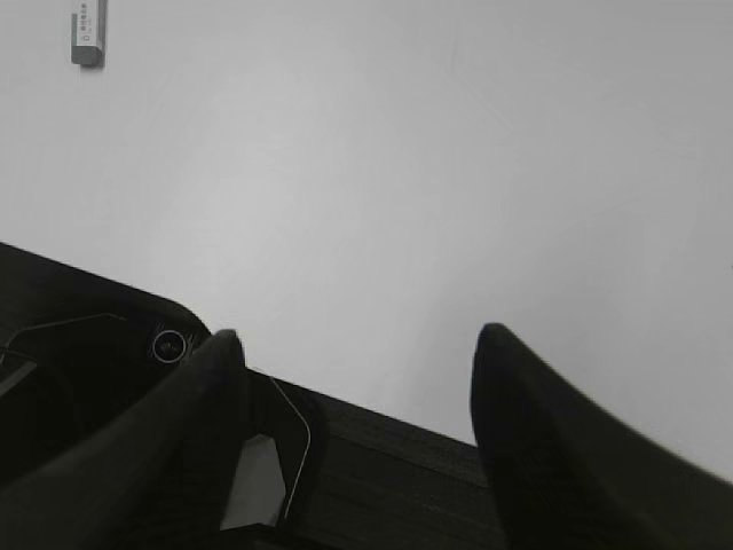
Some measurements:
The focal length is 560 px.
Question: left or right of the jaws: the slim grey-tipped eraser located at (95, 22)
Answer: left

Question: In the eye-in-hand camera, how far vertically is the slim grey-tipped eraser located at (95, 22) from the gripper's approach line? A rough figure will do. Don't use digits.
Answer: up fifty-nine millimetres

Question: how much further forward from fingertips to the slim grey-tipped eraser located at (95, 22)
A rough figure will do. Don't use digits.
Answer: two hundred seventy-one millimetres

